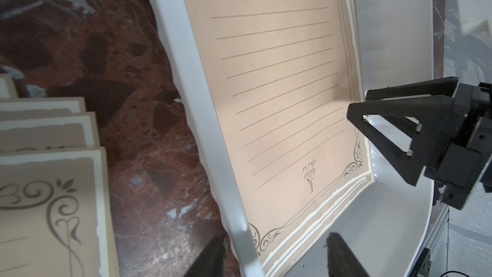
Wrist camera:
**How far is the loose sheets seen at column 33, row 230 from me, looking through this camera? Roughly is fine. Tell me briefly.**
I'd say 97 mm.

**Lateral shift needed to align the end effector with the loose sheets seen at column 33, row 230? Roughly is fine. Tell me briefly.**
I'd say 111 mm left.

